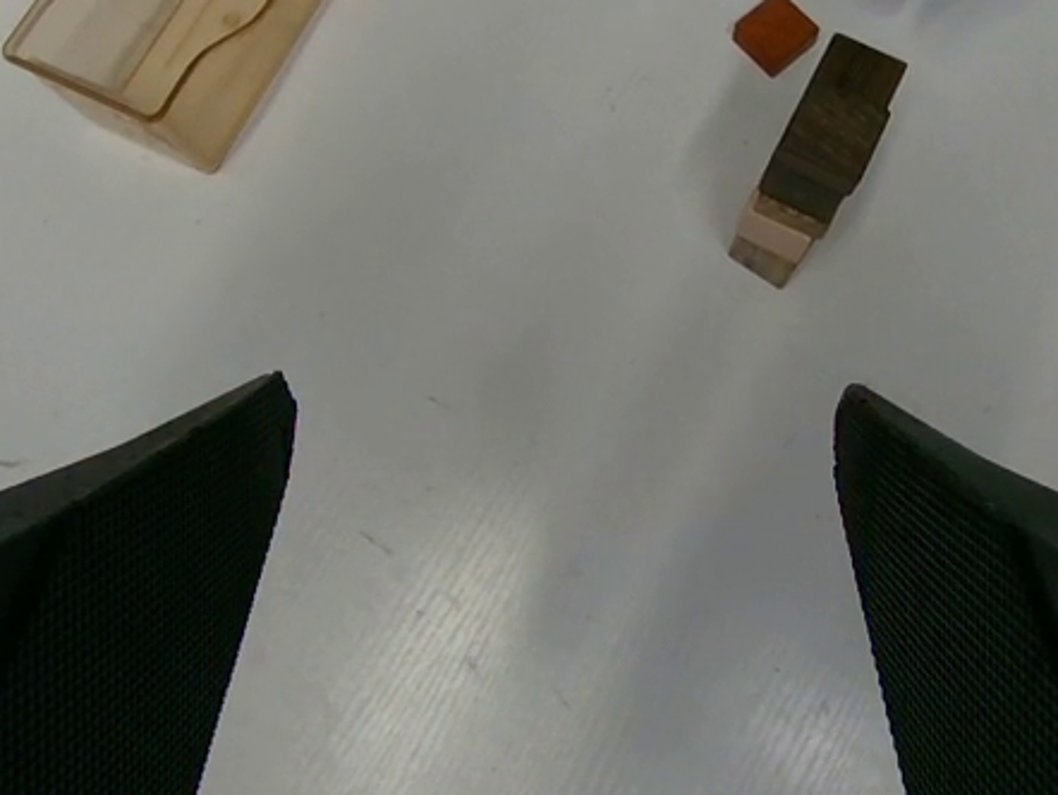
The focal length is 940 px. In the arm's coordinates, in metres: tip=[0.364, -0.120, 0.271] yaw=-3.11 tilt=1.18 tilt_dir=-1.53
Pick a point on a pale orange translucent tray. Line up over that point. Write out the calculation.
Pale orange translucent tray: pixel (163, 44)
Spot straight below the gripper: (602, 515)
Gap right in the picture ≈ -0.220 m
Gap up in the picture ≈ 0.226 m
Picture right, in the arm's axes = (cos(yaw), sin(yaw)) = (cos(-3.11), sin(-3.11)) = (-1.000, -0.032)
Picture up, in the arm's axes = (-sin(yaw), cos(yaw)) = (0.032, -1.000)
Move = gap right * picture right + gap up * picture up = -0.220 * (-1.000, -0.032) + 0.226 * (0.032, -1.000) = (0.227, -0.219) m
Goal = tip + move = (0.364, -0.120) + (0.227, -0.219) = (0.591, -0.339) m
Length of the move = sqrt(0.227^2 + (-0.219)^2) = 0.315 m
Lined up before moving (within 0.02 m)? 0.315 >= 0.02, so no
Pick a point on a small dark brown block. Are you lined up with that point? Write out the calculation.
Small dark brown block: pixel (771, 32)
Spot straight below the gripper: (602, 515)
Gap right in the picture ≈ 0.080 m
Gap up in the picture ≈ 0.227 m
Picture right, in the arm's axes = (cos(yaw), sin(yaw)) = (cos(-3.11), sin(-3.11)) = (-1.000, -0.032)
Picture up, in the arm's axes = (-sin(yaw), cos(yaw)) = (0.032, -1.000)
Move = gap right * picture right + gap up * picture up = 0.080 * (-1.000, -0.032) + 0.227 * (0.032, -1.000) = (-0.073, -0.230) m
Goal = tip + move = (0.364, -0.120) + (-0.073, -0.230) = (0.291, -0.350) m
Length of the move = sqrt((-0.073)^2 + (-0.230)^2) = 0.241 m
Lined up (within 0.02 m)? 0.241 >= 0.02, so no
